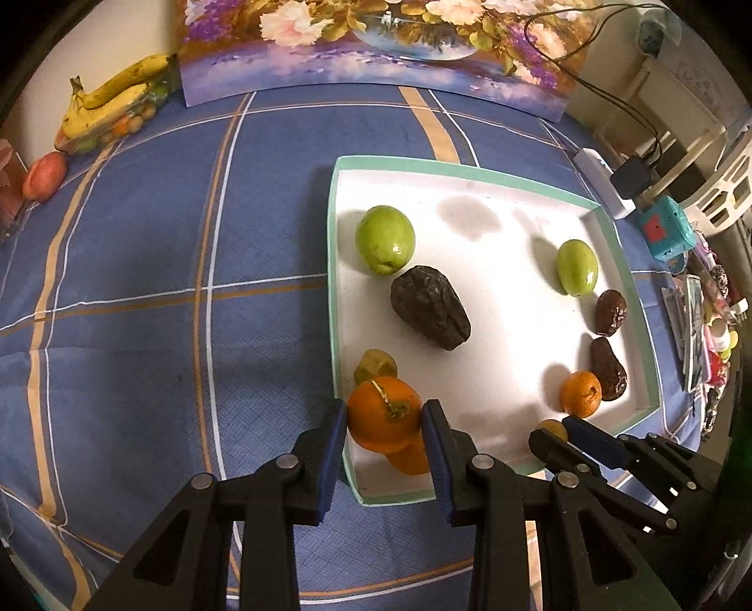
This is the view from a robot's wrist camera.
[request] how far is it the orange located at (383, 414) to the dark wrinkled fruit located at (430, 306)
[reply] My estimate is 71 millimeters.
[request] How far does the dark wrinkled fruit located at (430, 306) lie from the point of view of this shot?
[reply] That's 162 millimeters.
[request] Quick one: depth of the blue plaid tablecloth located at (140, 281)?
[reply] Approximately 166 millimeters.
[request] What would you say the width of the green fruit located at (386, 238) is?
[reply] The green fruit located at (386, 238): about 38 millimeters.
